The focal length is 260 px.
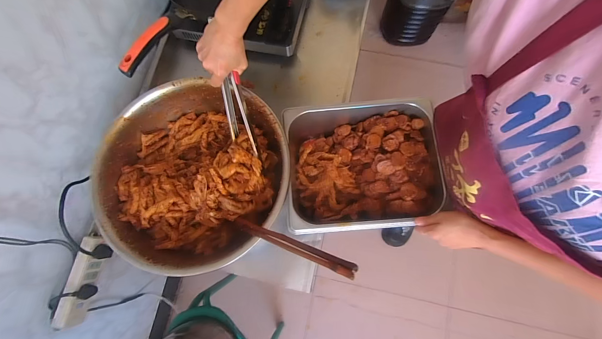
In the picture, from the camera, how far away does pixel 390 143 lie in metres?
0.544

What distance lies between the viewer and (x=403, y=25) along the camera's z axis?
47.82 inches

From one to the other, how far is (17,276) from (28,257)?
0.036 metres

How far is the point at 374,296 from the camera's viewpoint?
1.134 metres

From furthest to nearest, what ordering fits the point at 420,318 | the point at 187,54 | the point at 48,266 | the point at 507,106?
the point at 420,318 → the point at 187,54 → the point at 48,266 → the point at 507,106

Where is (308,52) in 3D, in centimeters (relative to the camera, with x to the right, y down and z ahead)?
(2.3, -33.3, 74.0)

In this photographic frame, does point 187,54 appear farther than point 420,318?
No

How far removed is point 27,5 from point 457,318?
1609mm

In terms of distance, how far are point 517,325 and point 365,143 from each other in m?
1.185

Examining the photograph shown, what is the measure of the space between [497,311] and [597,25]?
1.368 metres

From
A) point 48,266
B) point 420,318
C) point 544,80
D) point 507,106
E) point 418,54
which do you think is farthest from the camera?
point 418,54

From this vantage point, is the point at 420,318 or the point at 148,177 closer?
the point at 148,177

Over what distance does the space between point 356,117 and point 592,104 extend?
438mm

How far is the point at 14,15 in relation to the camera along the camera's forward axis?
422 millimetres

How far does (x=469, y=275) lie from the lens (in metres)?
1.138

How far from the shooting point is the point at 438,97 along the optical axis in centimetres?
133.4

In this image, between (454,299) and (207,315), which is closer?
(207,315)

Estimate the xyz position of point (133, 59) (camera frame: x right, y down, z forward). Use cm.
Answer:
(-35.8, -23.6, 55.7)

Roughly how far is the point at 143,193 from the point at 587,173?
2.090ft

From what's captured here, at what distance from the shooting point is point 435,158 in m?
0.541

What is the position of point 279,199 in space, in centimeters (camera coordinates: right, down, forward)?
(-4.0, 5.7, 48.8)

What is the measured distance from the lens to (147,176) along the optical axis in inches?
22.52

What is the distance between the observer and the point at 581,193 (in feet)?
0.619
